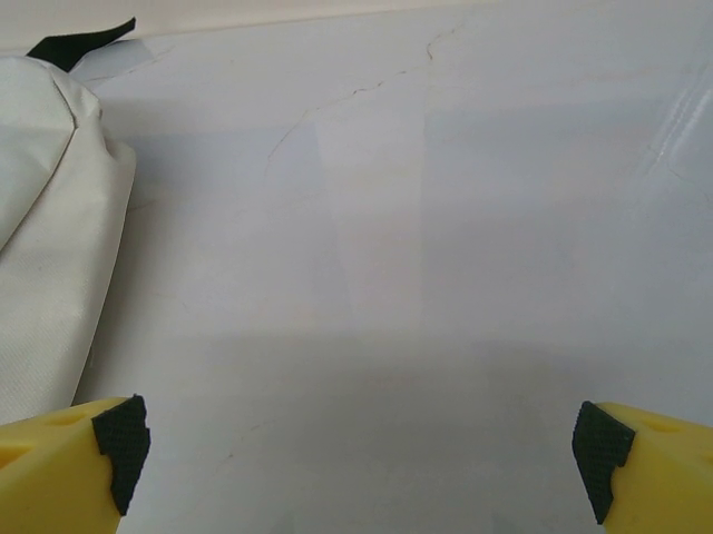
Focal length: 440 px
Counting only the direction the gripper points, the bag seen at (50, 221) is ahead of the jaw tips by 10.7 cm.
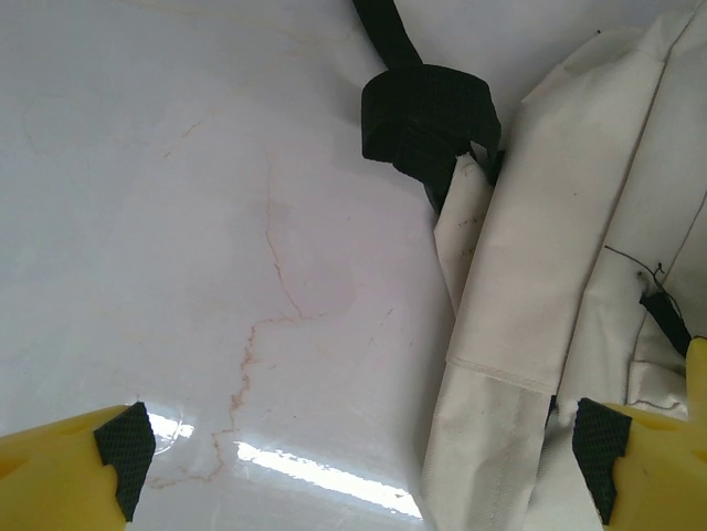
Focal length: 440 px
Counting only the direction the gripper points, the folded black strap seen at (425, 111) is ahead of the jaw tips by 11.5 cm.
